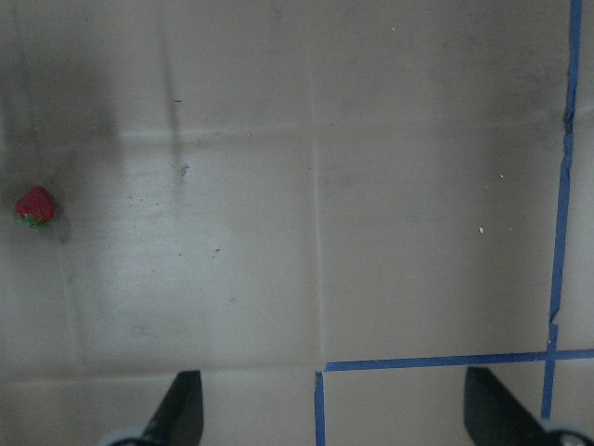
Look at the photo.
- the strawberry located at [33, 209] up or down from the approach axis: up
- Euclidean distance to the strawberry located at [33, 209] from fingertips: 35.5 cm
